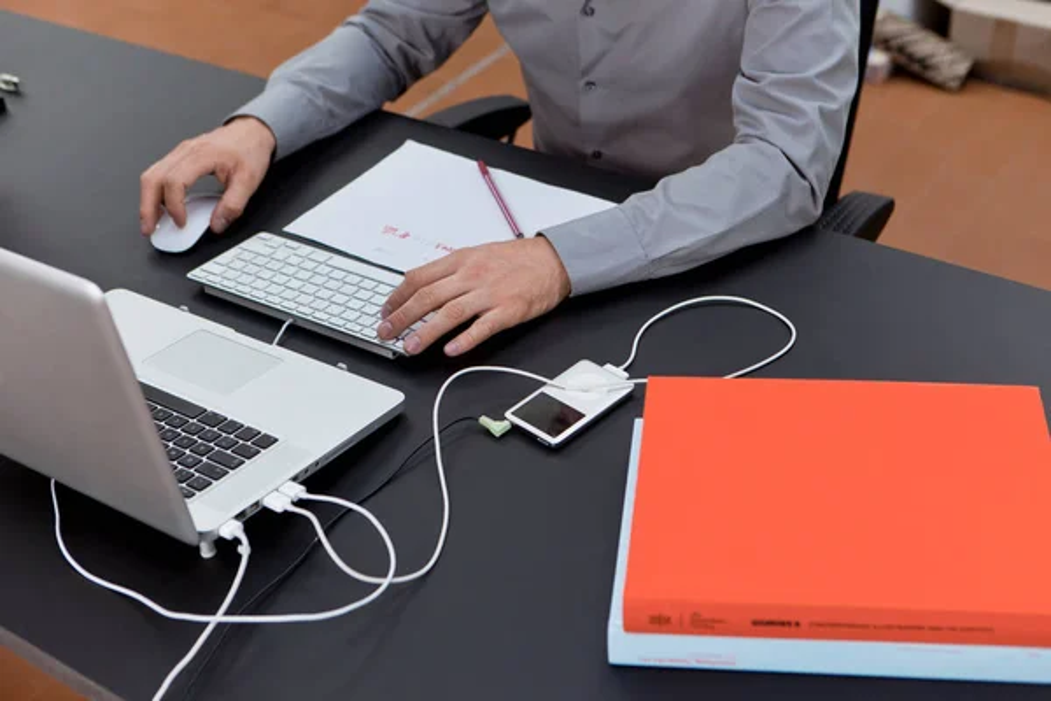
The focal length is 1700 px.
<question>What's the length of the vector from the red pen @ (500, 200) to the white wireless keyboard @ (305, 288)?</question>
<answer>0.27m</answer>
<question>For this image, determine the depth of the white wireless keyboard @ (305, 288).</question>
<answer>1.80m</answer>
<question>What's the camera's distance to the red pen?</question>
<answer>1.94m</answer>
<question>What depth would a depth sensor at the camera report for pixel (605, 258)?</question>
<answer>1.79m</answer>
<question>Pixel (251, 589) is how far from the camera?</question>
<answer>1.48m</answer>
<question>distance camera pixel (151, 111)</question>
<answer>2.22m</answer>
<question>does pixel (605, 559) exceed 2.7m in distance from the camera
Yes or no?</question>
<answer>no</answer>
